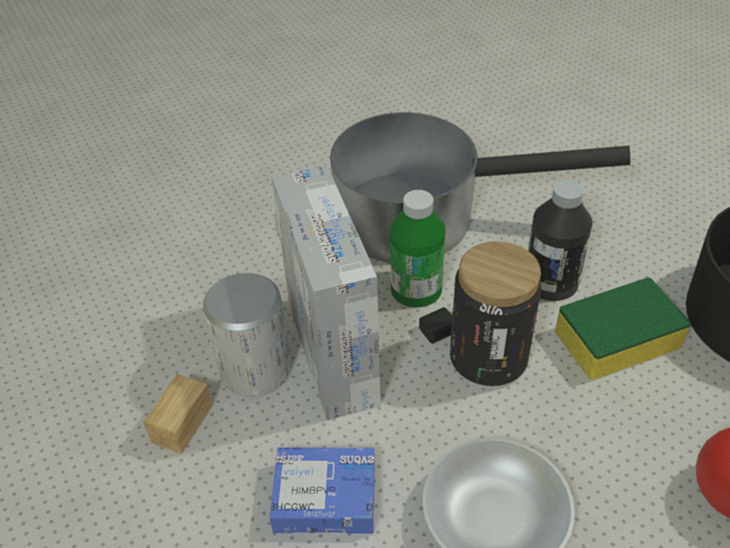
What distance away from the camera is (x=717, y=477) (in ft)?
2.28

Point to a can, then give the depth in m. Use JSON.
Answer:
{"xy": [248, 333], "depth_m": 0.764}

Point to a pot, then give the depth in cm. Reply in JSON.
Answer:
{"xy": [432, 167], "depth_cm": 105.4}

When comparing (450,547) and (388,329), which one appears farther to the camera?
(388,329)

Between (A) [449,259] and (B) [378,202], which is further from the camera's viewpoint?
(A) [449,259]

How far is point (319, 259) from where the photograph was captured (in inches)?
27.80

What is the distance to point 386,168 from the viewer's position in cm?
106.5

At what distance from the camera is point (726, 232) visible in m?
0.90

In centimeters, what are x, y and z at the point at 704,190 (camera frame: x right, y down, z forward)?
(42.7, -10.5, 103.9)

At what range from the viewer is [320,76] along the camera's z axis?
4.089 feet

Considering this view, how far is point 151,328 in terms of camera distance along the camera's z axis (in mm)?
904

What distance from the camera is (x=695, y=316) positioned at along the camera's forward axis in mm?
873

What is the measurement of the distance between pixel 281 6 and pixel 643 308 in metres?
0.85

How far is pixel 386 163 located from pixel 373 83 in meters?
0.22

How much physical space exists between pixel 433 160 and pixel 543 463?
441mm

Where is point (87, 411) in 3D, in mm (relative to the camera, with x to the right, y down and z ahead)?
(-279, 138, 830)

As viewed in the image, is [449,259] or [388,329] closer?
[388,329]

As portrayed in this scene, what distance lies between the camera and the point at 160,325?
0.91 metres

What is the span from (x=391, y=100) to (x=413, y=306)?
404 millimetres
